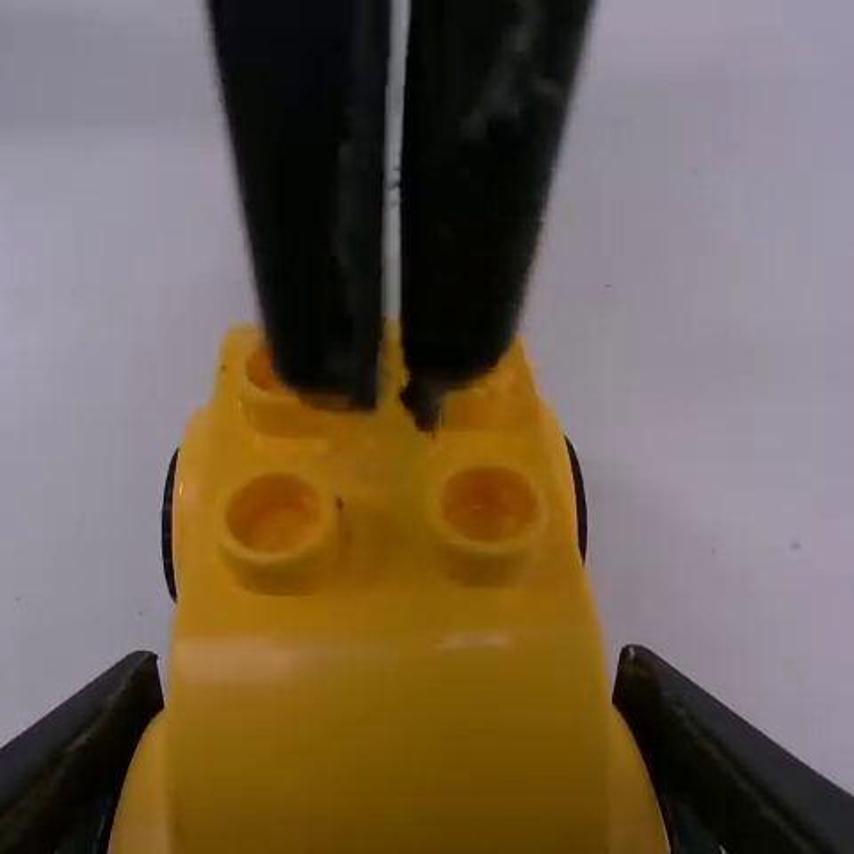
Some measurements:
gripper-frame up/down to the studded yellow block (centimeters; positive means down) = -3.1
